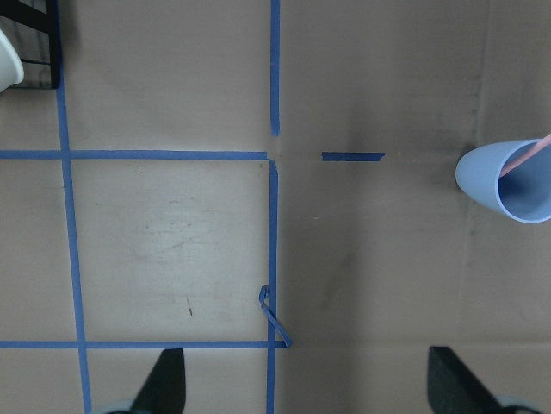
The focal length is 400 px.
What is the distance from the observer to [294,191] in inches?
18.57

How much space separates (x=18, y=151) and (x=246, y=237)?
11.00 inches

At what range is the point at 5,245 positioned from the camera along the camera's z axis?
475 millimetres

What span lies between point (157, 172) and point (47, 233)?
153mm

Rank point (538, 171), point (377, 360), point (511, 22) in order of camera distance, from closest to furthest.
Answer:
point (538, 171) → point (511, 22) → point (377, 360)

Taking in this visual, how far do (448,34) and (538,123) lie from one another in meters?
0.151

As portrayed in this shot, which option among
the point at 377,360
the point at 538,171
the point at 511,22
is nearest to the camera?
the point at 538,171

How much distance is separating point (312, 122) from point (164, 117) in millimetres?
168

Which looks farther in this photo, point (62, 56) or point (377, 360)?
point (377, 360)

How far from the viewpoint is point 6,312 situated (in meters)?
0.491

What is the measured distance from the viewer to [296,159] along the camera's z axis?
46.5 cm

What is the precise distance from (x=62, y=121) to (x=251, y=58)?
225 mm

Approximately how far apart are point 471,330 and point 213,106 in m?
0.427

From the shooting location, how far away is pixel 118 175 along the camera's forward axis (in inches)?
18.23

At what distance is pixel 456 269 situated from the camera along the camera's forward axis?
0.495 m

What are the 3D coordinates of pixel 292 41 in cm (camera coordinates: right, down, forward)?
(1.4, -18.1, 43.9)

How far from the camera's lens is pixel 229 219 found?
0.476m

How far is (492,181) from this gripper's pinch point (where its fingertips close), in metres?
0.296

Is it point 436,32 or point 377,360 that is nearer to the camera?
point 436,32

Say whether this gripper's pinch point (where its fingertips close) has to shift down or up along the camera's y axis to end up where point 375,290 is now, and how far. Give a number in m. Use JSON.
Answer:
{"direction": "down", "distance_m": 0.046}

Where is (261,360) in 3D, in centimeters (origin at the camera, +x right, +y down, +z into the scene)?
(-2.3, 19.9, 51.3)

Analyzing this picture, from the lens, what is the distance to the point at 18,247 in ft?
1.561

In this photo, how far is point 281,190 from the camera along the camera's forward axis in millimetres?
471

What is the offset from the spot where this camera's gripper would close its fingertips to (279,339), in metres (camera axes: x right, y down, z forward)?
(-0.012, 0.111, 0.347)

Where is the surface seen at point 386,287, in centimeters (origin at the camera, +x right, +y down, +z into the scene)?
(13.4, 10.1, 49.8)

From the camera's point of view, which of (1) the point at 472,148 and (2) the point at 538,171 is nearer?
(2) the point at 538,171

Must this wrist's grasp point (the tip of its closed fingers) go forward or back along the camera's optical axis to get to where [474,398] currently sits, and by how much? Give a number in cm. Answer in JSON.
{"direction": "back", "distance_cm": 4.9}
